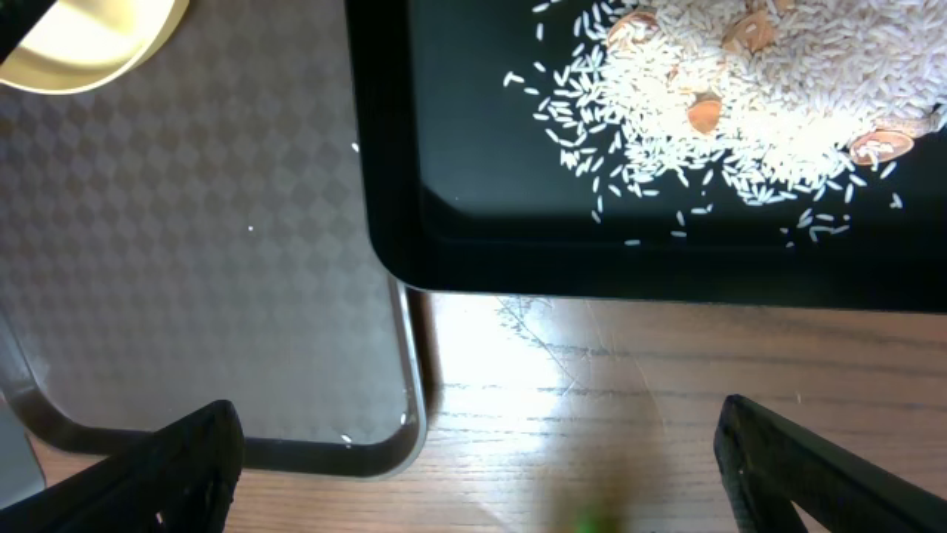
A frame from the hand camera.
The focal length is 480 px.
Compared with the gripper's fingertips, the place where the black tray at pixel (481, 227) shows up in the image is higher.
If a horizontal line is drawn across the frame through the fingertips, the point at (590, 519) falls below it.
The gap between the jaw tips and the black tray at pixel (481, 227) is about 0.14 meters.
